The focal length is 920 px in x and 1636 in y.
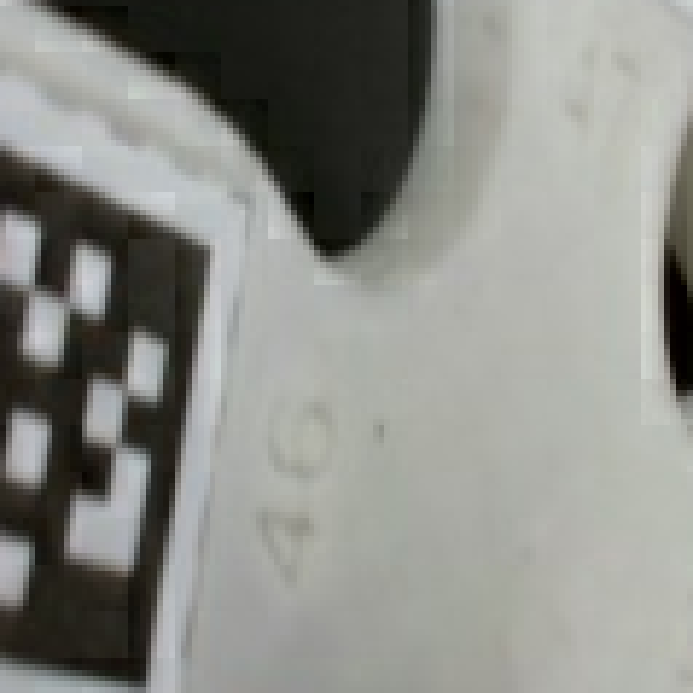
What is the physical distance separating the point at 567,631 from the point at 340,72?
56 mm

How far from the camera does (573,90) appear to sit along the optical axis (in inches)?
4.19

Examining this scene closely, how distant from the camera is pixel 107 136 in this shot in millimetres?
82

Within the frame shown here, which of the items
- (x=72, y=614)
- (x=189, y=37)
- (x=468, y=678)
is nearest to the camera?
(x=72, y=614)

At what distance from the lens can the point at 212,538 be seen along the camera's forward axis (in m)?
0.09

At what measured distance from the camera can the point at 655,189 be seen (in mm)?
112

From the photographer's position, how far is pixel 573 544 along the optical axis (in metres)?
0.11

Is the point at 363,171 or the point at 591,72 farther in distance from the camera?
the point at 363,171

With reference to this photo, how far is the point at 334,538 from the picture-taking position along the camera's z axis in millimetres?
96

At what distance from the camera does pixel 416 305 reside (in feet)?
0.33

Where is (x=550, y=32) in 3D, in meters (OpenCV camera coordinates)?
(0.023, -0.020, 0.105)

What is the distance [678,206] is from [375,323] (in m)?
0.06

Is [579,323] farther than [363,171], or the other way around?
[363,171]

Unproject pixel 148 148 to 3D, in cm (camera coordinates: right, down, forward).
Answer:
(-1.8, -1.0, 8.4)

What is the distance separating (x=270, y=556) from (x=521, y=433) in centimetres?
3.1

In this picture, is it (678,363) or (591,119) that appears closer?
(591,119)

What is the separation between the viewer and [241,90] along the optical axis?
131 millimetres

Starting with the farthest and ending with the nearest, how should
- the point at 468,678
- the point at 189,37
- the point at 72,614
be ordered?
the point at 189,37 > the point at 468,678 > the point at 72,614

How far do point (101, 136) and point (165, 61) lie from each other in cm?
4.9

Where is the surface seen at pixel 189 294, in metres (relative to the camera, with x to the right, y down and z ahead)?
(-0.015, -0.003, 0.087)

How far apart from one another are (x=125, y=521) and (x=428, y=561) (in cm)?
3.4

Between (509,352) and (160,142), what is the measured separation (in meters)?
0.04

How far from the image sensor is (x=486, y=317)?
0.338 ft
